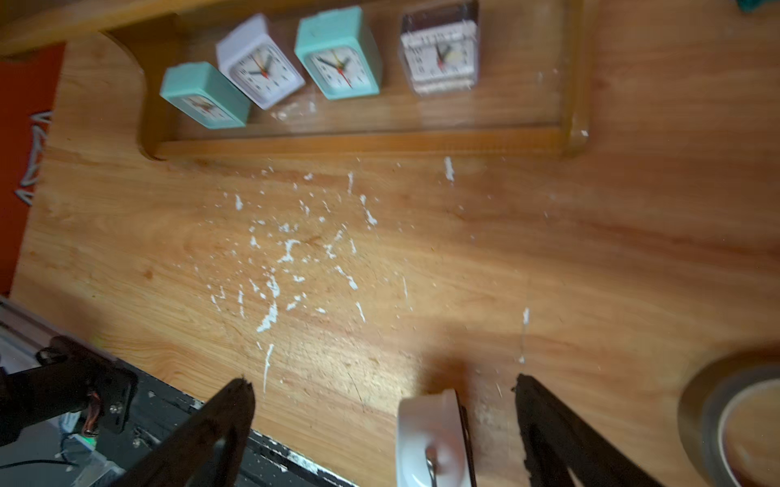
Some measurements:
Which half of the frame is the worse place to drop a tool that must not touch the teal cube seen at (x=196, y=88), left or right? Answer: left
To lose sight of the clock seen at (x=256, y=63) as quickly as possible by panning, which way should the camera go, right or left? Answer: right
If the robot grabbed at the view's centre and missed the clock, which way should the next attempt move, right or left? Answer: left
